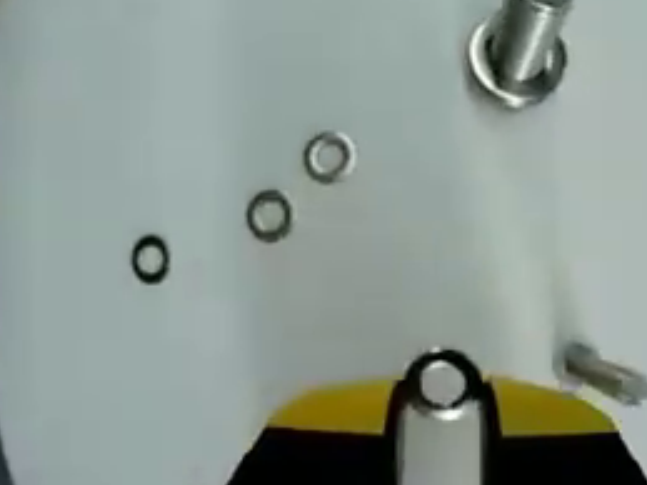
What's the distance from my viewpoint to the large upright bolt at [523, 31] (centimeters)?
That's 13.4 cm.
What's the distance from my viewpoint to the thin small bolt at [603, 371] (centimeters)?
That's 13.0 cm.
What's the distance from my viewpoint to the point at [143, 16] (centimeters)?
That's 21.7 cm.
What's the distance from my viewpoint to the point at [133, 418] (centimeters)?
That's 19.8 cm.
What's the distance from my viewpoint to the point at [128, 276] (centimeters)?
That's 20.3 cm.
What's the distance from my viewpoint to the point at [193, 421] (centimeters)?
That's 19.3 cm.
